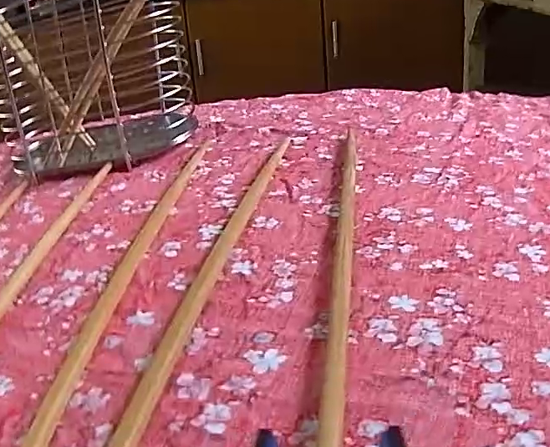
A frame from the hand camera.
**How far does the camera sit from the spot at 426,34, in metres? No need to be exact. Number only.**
1.39

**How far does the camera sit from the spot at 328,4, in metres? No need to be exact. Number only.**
1.36

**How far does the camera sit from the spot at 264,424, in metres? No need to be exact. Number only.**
0.14

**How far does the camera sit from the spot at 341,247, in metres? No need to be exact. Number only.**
0.21

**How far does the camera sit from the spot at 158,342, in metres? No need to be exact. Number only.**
0.17

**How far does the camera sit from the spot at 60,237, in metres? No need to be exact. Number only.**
0.26

